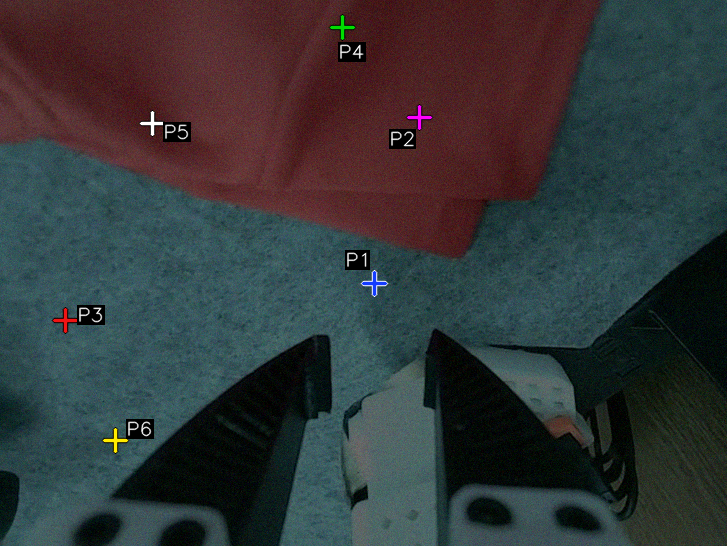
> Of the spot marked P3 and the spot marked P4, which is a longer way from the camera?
spot marked P3
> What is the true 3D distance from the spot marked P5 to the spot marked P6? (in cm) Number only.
16.1
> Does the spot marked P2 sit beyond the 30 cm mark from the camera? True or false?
false
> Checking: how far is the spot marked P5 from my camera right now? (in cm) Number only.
15.8
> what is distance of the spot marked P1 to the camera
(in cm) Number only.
20.9
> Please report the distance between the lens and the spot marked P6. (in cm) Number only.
24.5
